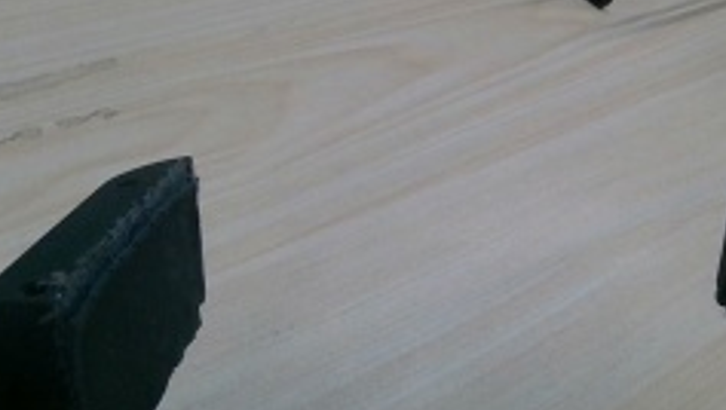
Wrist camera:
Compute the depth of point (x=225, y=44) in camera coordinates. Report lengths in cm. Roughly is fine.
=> 25 cm
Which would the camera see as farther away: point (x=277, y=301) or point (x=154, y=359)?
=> point (x=277, y=301)
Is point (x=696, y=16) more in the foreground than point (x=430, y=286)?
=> no
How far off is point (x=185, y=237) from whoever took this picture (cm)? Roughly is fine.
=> 9 cm
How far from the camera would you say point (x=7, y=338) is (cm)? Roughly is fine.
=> 7 cm
